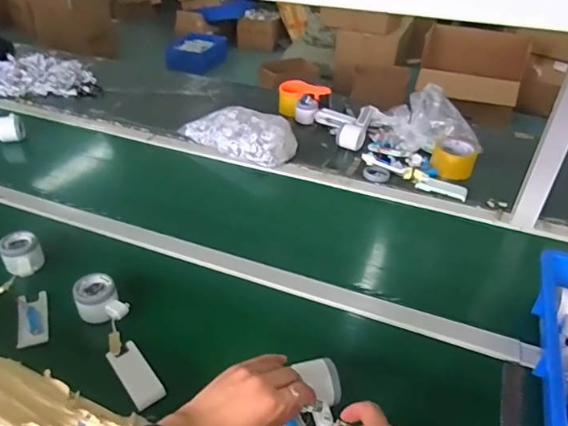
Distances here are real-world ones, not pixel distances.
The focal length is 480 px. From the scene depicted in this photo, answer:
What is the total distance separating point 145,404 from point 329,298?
345 millimetres

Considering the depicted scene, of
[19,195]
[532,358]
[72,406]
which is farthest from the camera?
[19,195]

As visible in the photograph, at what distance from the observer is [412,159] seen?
3.803 ft

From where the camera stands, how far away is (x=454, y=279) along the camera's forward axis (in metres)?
1.046

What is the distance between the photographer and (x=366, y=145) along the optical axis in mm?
1240

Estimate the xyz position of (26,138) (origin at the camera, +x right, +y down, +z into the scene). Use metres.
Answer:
(-0.691, -0.199, 1.274)

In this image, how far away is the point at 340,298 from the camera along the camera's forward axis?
80.7 centimetres

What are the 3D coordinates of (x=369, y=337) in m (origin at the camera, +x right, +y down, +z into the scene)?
(0.133, 0.194, 0.744)

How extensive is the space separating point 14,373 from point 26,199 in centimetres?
65.0

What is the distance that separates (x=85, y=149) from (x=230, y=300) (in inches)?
33.37

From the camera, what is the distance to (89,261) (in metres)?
0.798

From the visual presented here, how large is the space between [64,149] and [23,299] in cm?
71.3

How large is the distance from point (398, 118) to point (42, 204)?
2.918 ft

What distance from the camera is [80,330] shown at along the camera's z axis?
71.1cm

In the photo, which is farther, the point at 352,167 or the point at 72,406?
the point at 352,167

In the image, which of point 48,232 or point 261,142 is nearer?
point 48,232

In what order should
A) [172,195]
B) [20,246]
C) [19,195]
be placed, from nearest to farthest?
[20,246] < [19,195] < [172,195]

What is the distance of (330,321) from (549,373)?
1.020 feet

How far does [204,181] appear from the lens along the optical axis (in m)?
1.236

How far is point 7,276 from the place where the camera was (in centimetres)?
77.2

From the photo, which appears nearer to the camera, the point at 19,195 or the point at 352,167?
the point at 19,195

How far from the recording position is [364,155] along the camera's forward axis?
1.155 meters

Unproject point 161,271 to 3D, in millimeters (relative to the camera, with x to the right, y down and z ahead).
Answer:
(-198, 95, 765)
